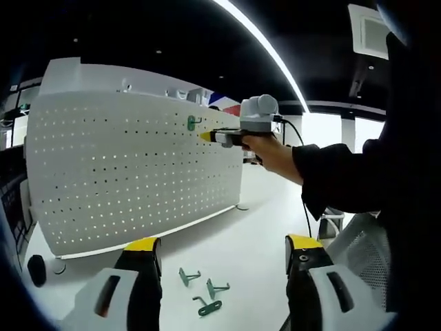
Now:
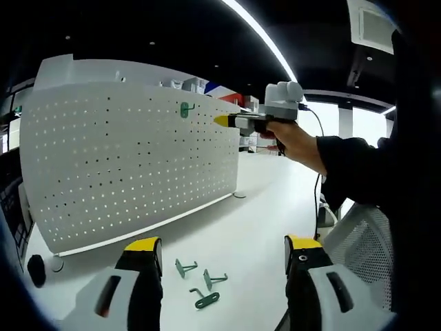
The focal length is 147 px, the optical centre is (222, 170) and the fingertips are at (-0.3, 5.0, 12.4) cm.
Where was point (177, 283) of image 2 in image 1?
[181, 291]
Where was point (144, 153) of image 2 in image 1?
[151, 164]
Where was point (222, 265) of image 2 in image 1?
[225, 275]
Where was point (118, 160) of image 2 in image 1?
[126, 170]
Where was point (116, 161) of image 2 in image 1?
[123, 170]
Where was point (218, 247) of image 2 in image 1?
[221, 257]
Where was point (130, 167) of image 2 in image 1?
[137, 177]
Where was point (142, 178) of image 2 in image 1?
[148, 188]
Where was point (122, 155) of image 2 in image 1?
[130, 165]
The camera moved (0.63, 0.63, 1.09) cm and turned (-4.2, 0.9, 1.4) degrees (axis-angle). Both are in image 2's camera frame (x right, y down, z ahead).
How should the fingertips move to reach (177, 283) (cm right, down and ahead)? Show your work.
In image 1: (181, 291)
Lens distortion: too large to triangulate
Depth by eye ≈ 19.7 cm
Right of the camera ≈ -8.0 cm
Down from the camera ≈ 20.5 cm
From the fingertips = (right, down, depth) − fingertips = (-8.0, 20.5, 19.7) − (-0.3, 5.0, 12.4) = (-7.7, 15.5, 7.3) cm
Would closing now pinch that exact spot? no
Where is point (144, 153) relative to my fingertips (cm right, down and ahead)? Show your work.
In image 1: (151, 164)
Lens distortion: too large to triangulate
Depth by eye ≈ 30.5 cm
Right of the camera ≈ -18.1 cm
Down from the camera ≈ -3.9 cm
From the fingertips = (right, down, depth) − fingertips = (-18.1, -3.9, 30.5) − (-0.3, 5.0, 12.4) = (-17.8, -8.9, 18.1) cm
Would closing now pinch that exact spot? no
